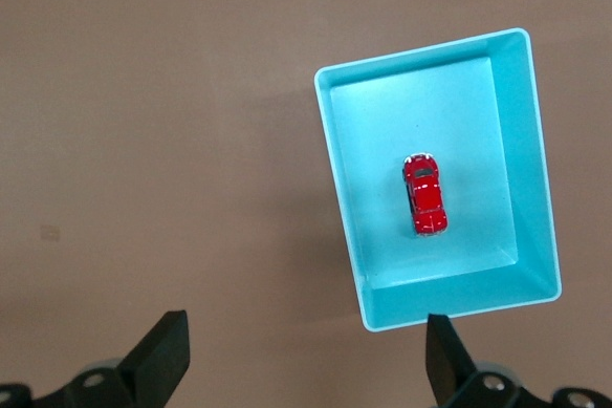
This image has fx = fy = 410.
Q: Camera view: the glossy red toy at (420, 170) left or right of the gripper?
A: right
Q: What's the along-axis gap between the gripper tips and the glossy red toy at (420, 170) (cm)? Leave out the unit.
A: 37.4
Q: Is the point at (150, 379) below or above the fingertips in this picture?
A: below
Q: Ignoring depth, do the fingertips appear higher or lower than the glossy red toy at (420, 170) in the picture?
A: lower
